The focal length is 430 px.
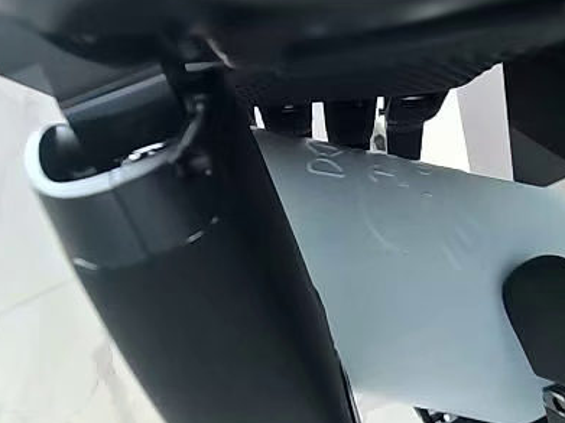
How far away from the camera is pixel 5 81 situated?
448mm

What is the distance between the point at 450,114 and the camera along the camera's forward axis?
1.118 feet

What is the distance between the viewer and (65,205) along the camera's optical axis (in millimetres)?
61

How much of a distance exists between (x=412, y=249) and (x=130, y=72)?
78 mm

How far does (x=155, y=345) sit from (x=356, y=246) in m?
0.06

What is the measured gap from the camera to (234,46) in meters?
0.05

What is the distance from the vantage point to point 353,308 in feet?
0.35

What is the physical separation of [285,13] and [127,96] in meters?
0.02

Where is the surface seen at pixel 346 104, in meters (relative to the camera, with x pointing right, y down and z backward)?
(0.018, -0.030, -0.124)

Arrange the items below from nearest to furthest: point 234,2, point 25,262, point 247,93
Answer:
point 234,2 < point 247,93 < point 25,262

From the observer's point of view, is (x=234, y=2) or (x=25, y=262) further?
(x=25, y=262)

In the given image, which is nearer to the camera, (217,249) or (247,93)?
(217,249)

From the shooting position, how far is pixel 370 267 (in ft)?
0.35

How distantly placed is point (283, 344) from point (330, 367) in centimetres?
1.4

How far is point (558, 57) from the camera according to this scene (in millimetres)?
353

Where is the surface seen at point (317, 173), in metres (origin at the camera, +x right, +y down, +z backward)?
(0.009, -0.010, -0.116)

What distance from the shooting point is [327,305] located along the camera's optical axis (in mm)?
108

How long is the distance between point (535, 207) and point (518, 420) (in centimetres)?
6.1

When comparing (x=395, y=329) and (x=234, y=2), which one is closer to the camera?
(x=234, y=2)

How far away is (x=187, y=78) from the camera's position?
58 mm

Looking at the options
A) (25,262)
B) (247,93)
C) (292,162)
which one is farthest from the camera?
(25,262)

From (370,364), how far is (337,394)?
0.03m

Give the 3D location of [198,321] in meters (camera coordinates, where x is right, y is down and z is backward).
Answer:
(-0.013, 0.017, -0.068)
